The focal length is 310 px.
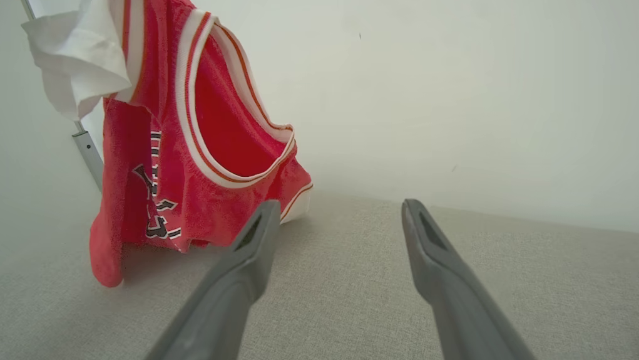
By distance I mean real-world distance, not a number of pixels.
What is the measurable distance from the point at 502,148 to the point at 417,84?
0.186 metres

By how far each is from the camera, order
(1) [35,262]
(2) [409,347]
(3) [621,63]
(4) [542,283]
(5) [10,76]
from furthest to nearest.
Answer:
(5) [10,76] → (1) [35,262] → (3) [621,63] → (4) [542,283] → (2) [409,347]

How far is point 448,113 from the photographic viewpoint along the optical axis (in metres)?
0.519

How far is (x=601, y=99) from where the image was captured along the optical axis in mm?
409

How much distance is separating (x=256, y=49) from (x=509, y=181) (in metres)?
0.551

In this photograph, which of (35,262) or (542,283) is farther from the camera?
(35,262)

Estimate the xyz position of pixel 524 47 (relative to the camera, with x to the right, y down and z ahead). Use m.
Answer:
(0.308, -0.199, 0.427)

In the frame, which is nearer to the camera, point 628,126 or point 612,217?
point 628,126

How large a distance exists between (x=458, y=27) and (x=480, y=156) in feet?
0.728

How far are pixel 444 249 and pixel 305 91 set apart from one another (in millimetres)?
580

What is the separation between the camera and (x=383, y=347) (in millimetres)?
260

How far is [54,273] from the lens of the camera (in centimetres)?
41.3

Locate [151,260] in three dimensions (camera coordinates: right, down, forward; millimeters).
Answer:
(-208, 100, 402)

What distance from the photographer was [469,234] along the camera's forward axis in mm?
380

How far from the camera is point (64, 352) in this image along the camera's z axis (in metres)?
0.310

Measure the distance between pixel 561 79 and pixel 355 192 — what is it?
0.423 m

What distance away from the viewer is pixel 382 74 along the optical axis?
0.540m

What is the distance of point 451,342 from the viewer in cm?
6.4

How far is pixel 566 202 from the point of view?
49.6 cm

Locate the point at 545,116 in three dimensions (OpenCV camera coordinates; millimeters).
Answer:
(361, -101, 453)

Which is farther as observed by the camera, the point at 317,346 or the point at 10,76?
the point at 10,76

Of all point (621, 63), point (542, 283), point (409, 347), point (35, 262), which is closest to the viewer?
point (409, 347)
